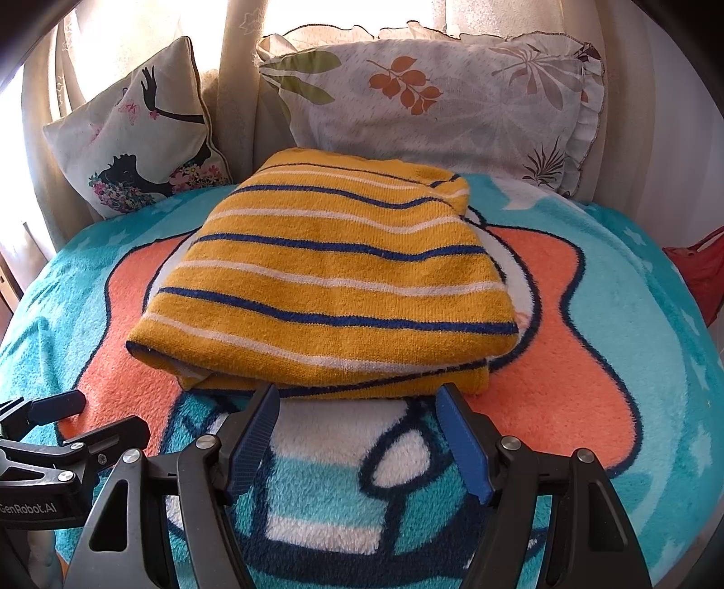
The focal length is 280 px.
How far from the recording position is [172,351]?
0.360 ft

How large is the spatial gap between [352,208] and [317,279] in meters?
0.052

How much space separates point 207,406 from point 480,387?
0.152 metres

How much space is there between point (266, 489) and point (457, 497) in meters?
0.090

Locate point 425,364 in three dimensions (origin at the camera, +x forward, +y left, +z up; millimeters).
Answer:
(122, -30, -24)

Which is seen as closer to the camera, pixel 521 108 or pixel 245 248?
pixel 245 248

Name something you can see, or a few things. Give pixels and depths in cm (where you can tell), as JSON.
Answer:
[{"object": "blanket", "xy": [611, 281]}, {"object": "leaf pillow", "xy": [435, 95], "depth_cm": 24.6}]

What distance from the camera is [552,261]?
0.697ft

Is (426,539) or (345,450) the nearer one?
(426,539)

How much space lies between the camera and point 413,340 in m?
0.123

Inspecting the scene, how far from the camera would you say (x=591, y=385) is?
13.0 centimetres

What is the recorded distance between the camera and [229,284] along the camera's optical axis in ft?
0.445

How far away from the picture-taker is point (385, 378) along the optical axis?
0.125 meters

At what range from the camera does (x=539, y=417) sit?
12.4 cm

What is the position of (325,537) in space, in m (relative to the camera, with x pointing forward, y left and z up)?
(0.092, 0.014, -0.098)

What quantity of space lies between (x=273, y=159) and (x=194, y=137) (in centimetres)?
20.2

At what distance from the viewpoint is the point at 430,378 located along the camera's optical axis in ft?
0.429

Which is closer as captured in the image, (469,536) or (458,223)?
(469,536)
